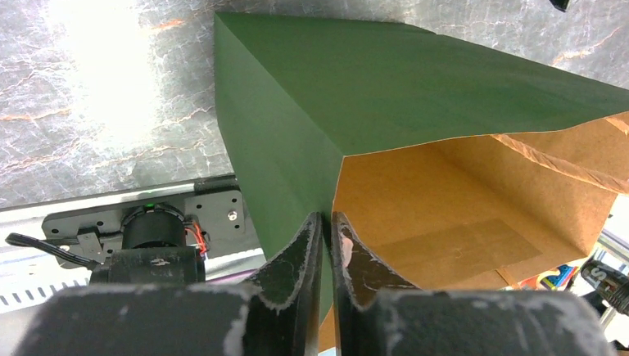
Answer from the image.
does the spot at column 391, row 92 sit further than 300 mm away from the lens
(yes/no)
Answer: no
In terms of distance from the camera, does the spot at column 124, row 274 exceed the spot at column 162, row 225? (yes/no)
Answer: no
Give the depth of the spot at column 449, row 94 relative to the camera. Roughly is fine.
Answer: about 180 mm
